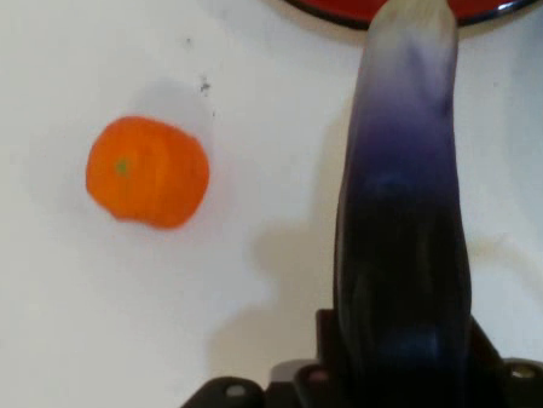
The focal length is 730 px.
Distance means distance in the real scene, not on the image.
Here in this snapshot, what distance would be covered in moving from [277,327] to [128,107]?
0.160 metres

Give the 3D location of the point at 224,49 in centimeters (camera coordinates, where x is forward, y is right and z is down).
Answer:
(43.0, -2.8, -9.1)

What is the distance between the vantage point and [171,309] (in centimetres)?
41.7

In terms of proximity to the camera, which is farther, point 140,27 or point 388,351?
point 140,27

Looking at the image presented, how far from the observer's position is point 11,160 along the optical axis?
45.6 cm

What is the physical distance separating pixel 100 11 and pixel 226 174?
0.133m

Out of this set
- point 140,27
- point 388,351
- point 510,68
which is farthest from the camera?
point 140,27

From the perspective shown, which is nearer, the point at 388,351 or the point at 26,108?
the point at 388,351

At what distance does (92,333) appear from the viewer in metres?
0.428

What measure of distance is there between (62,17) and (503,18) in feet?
0.860

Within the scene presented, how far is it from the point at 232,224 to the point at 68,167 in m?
0.112

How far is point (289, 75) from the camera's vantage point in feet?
1.371

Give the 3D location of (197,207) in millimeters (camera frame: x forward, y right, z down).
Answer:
(419, -42, 2)

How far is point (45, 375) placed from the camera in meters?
0.432

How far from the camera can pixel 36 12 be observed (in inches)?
18.32

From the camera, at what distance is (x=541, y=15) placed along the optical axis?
1.274 ft

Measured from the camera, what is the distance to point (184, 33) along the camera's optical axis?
43.8 cm

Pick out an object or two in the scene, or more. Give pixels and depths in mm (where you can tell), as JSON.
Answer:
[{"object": "purple eggplant", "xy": [400, 236]}, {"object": "small orange fruit", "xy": [149, 171], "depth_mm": 379}]
